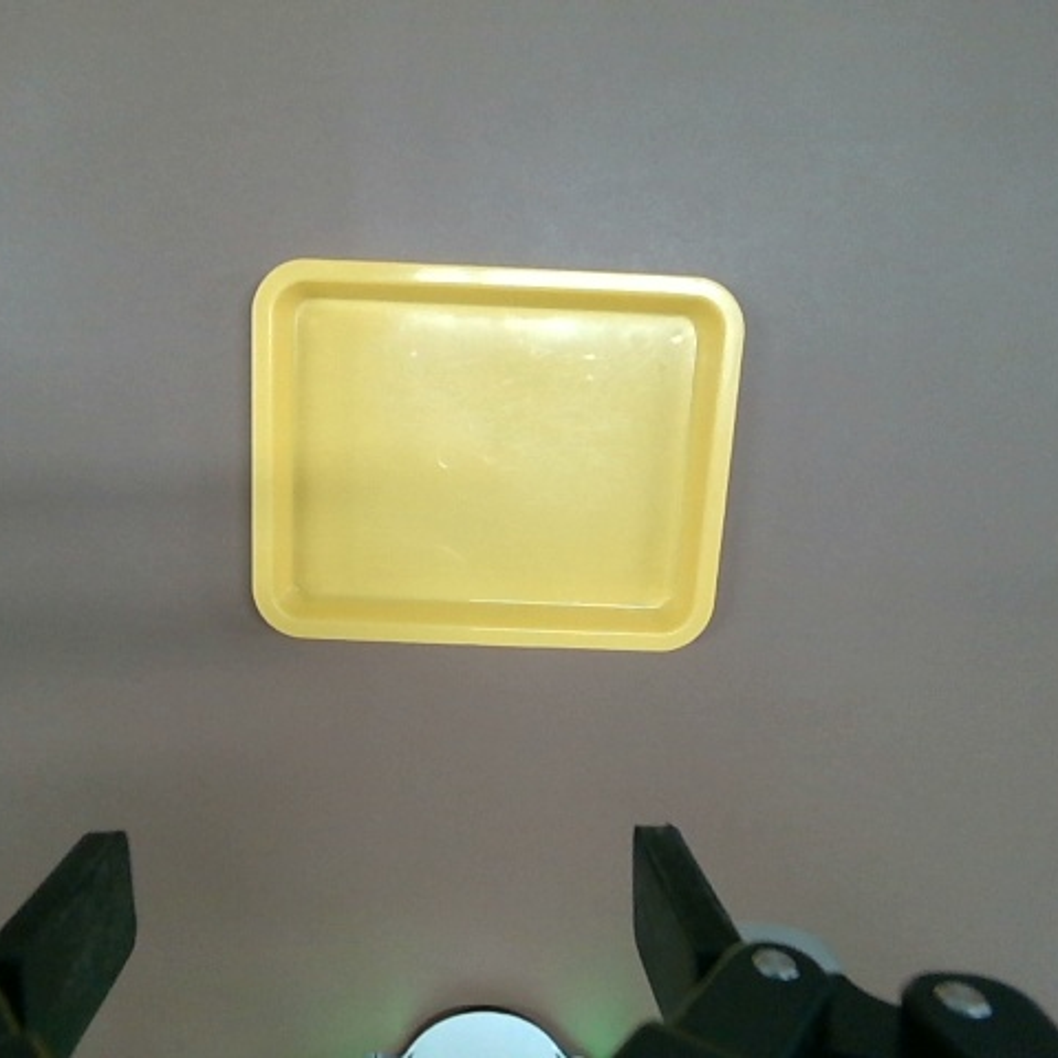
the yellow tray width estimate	33.3 cm.
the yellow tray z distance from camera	61.9 cm.
